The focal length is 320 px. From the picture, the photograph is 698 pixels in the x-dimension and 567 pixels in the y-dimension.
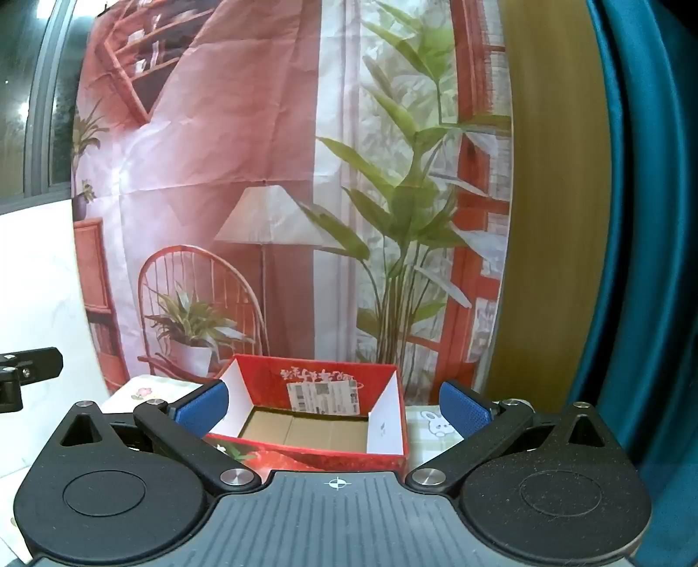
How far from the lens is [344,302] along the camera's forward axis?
2.318 feet

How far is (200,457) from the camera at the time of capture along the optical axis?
6.2cm

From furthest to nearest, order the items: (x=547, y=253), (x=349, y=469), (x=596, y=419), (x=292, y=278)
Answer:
(x=292, y=278) > (x=547, y=253) > (x=349, y=469) > (x=596, y=419)

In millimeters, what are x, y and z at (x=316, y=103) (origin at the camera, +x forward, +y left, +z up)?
(564, 34, 403)

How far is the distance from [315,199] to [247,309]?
0.290 metres

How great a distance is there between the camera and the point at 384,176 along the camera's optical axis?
0.593 metres

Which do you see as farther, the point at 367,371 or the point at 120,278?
the point at 120,278

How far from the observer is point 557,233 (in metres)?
0.526

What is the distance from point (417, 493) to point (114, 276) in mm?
1031

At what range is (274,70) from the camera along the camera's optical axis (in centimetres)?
55.8

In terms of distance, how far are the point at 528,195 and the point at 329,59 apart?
1.577 feet

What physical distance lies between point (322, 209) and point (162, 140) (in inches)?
18.27

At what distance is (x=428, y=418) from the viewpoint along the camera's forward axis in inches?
24.34

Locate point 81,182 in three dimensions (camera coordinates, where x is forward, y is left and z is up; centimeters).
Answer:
(76.3, 80.7, 39.1)

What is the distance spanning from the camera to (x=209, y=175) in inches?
25.92

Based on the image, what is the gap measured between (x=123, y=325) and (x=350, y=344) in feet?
2.336

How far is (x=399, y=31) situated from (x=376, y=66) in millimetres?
102

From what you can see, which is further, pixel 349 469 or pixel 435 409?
pixel 435 409

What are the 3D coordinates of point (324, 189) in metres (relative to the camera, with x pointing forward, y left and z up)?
(0.619, 0.017, 0.228)

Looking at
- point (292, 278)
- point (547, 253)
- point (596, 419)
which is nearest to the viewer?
point (596, 419)

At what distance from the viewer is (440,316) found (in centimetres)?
67.0

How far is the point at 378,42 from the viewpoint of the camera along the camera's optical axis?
0.495m

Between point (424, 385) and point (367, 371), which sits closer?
point (367, 371)
